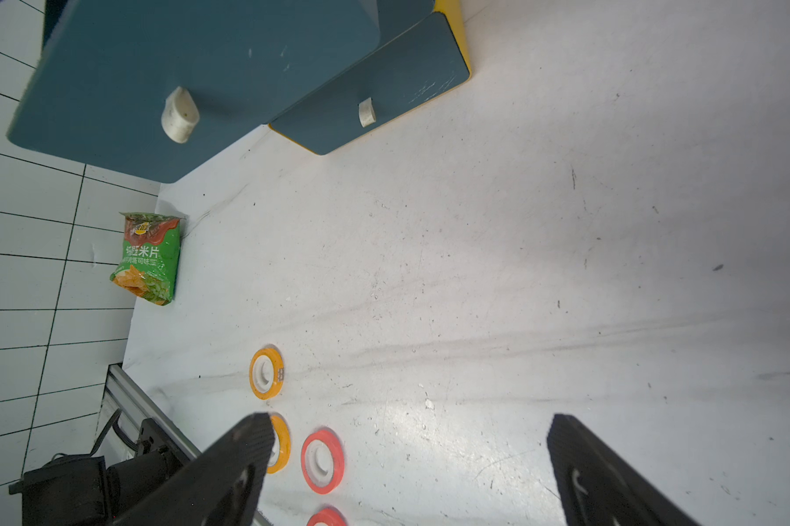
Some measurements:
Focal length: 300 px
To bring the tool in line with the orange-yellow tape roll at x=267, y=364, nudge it left.
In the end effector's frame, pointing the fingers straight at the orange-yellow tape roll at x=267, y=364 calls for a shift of 0.176 metres to the left and 0.175 metres down.
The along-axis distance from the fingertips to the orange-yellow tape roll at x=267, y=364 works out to 0.205 metres.
